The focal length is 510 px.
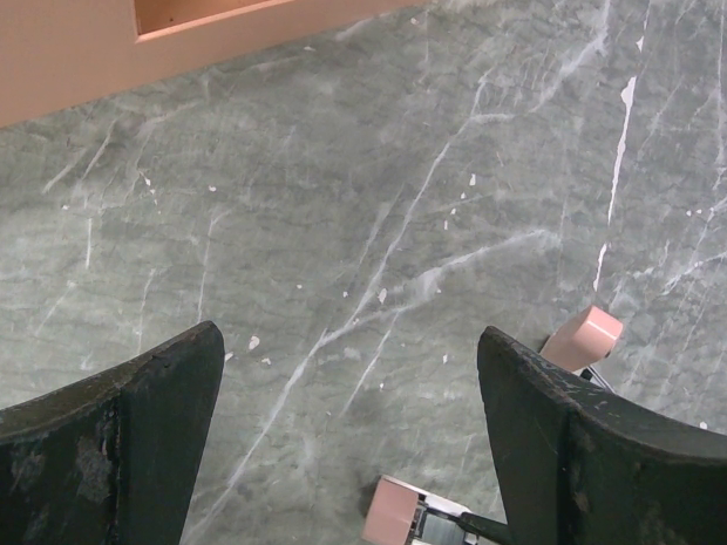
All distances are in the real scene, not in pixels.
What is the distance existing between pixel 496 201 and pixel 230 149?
0.145 m

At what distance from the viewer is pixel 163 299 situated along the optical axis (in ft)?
0.717

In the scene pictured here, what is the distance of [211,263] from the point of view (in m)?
0.226

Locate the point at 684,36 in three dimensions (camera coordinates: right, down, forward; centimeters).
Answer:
(22.1, -16.3, 34.3)

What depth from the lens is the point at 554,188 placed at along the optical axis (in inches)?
11.70

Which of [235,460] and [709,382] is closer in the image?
[235,460]

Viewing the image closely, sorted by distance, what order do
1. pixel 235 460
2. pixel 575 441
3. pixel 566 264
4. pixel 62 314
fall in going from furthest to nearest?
pixel 566 264 → pixel 235 460 → pixel 62 314 → pixel 575 441

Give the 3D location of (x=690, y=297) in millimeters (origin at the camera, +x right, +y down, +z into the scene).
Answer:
(221, 17, 337)

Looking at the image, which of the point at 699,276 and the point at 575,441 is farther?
the point at 699,276

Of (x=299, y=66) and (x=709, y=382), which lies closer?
(x=299, y=66)

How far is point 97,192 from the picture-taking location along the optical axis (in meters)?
0.210

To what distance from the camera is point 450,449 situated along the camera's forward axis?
26.7 centimetres

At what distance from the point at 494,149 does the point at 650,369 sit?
0.177 meters

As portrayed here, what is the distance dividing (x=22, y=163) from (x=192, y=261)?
0.247ft

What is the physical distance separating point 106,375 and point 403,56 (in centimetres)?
22.3

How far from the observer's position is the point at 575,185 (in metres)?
0.303

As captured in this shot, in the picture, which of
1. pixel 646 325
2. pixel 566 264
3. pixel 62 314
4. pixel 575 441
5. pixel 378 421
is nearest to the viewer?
pixel 575 441

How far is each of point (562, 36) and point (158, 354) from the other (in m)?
0.300

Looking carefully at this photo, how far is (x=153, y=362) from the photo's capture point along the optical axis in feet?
0.350

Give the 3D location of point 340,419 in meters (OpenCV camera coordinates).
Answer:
(-0.011, 0.071, 0.246)

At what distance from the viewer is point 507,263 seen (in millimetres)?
284

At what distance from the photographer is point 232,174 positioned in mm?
231

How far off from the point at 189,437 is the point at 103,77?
0.493 ft
